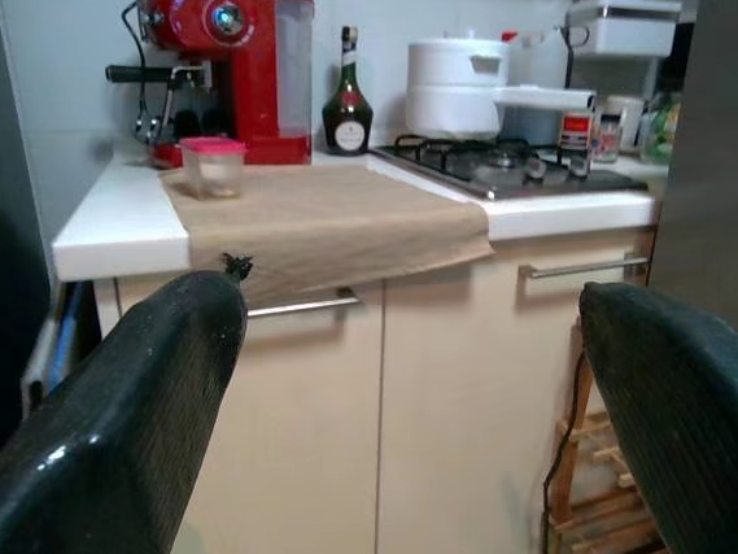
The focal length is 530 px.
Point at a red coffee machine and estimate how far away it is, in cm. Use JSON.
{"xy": [241, 40], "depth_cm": 80.0}
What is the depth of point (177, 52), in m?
0.812
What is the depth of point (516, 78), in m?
1.081
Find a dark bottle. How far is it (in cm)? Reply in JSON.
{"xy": [348, 113], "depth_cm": 100.1}
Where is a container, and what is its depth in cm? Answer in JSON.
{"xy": [213, 158], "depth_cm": 63.3}
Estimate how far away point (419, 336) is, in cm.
68.0
